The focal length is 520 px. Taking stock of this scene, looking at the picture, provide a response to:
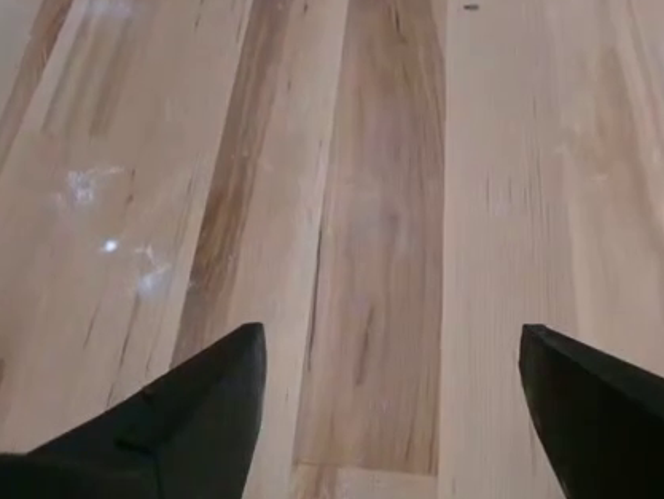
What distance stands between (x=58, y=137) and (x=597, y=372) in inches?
8.47

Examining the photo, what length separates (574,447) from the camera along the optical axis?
0.271 ft

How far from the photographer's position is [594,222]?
0.174 metres

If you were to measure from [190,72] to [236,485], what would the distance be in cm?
18.3

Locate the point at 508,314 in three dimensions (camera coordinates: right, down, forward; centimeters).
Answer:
(5.7, 2.1, 16.4)

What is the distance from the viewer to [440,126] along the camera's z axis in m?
0.198

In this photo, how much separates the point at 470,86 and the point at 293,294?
0.357ft

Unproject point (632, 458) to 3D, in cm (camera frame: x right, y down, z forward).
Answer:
(4.1, 2.9, 6.8)

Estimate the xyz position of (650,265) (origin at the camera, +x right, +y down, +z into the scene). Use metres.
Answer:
(0.106, 0.005, 0.166)

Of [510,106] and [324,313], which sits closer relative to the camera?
[324,313]

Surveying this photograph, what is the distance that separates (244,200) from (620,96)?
15.0 cm

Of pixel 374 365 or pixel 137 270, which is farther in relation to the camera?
pixel 137 270

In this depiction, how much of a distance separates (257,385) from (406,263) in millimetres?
91

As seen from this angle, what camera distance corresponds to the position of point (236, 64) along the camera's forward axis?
221 millimetres

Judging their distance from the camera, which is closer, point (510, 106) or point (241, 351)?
point (241, 351)

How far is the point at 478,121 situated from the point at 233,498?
0.527ft

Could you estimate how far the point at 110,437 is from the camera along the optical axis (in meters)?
0.061

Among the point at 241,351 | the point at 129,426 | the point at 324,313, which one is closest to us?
the point at 129,426

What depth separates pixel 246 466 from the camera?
0.092m

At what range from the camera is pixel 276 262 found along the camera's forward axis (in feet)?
0.594

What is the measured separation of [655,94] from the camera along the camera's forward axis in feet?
0.635

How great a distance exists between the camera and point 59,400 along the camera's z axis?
16.8 centimetres

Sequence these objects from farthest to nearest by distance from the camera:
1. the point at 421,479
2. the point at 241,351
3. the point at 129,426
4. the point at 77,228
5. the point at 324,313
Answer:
the point at 77,228, the point at 324,313, the point at 421,479, the point at 241,351, the point at 129,426
